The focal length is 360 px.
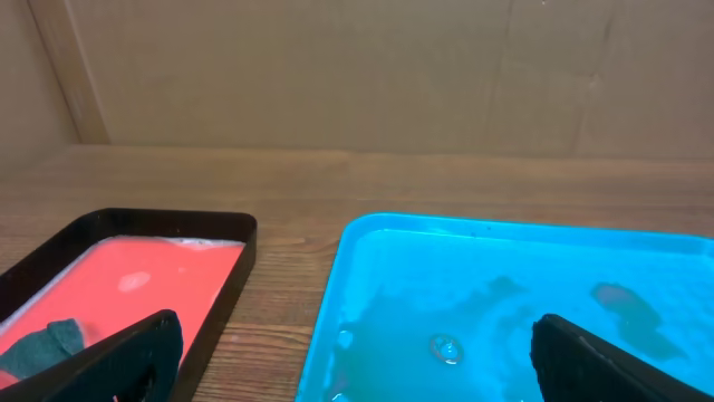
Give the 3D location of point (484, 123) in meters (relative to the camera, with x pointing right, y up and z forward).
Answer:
(0.206, 0.129, 0.591)

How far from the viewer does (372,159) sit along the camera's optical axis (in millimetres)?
591

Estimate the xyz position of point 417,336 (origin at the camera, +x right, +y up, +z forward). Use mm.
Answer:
(47, -107, 288)

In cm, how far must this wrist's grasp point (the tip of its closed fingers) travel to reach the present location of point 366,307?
22.6

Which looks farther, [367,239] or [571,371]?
[367,239]

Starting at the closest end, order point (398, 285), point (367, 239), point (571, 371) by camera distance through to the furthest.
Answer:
point (571, 371)
point (398, 285)
point (367, 239)

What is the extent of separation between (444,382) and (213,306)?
0.18 m

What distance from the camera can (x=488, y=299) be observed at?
1.053 feet

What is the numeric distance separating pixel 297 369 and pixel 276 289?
87 millimetres

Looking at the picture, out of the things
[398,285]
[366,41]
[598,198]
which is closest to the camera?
[398,285]

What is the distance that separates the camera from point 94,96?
62.7cm

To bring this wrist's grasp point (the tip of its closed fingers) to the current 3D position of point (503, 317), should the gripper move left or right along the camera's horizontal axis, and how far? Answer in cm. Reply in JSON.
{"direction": "right", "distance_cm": 12.3}

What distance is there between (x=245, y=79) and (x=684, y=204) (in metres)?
0.65

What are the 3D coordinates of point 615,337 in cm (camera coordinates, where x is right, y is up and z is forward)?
(20.5, -10.8, 28.7)

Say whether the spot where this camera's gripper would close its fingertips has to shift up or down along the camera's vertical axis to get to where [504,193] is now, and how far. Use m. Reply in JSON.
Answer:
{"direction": "up", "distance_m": 0.045}

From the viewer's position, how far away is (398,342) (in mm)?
283

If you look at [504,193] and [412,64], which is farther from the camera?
[412,64]

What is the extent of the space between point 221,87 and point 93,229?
32.1 cm

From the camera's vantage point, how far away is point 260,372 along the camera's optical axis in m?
0.26

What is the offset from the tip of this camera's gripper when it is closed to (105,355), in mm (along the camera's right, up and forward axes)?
(-47, 5, -27)

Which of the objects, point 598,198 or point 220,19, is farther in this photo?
point 220,19

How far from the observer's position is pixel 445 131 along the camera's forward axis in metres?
0.60

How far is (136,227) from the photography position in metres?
0.38

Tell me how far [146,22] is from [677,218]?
0.79 metres

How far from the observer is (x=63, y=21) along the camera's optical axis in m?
0.57

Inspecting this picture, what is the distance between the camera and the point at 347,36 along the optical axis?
0.54m

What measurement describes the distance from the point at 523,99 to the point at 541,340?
1.833ft
